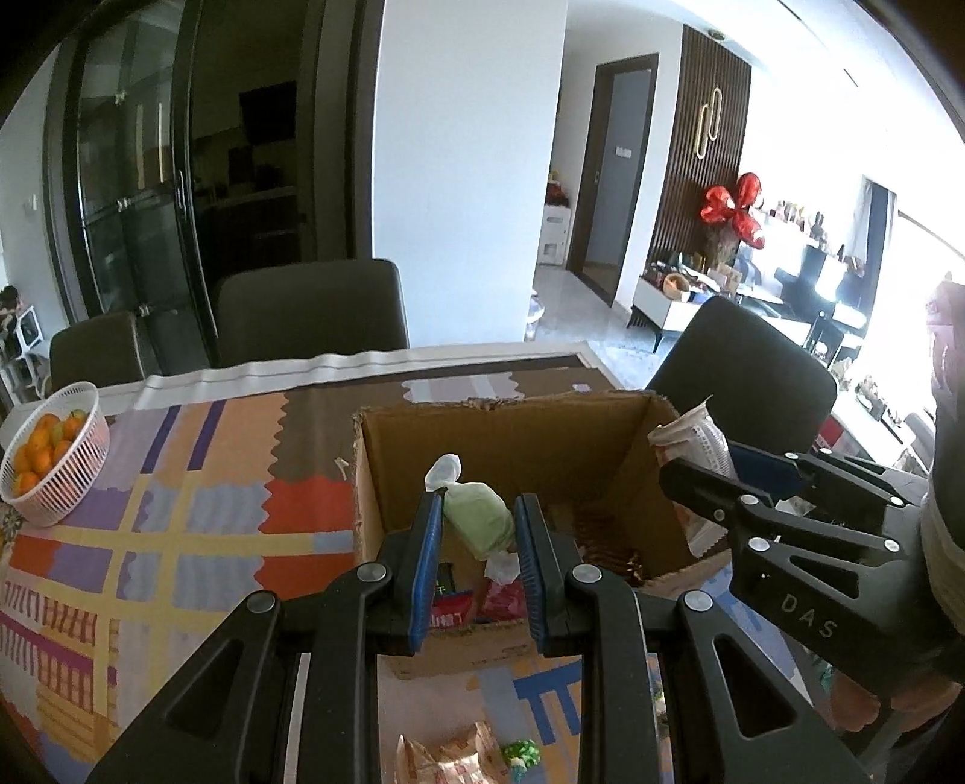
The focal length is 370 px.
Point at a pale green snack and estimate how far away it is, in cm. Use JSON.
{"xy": [477, 512], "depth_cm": 11.4}
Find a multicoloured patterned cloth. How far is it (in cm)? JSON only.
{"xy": [209, 505], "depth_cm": 31.8}
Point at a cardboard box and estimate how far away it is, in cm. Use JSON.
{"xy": [578, 450], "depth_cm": 29.8}
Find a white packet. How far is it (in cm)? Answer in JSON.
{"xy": [692, 436], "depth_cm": 13.6}
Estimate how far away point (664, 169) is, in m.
1.765
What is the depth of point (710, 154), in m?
1.634
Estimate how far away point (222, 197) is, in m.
2.313
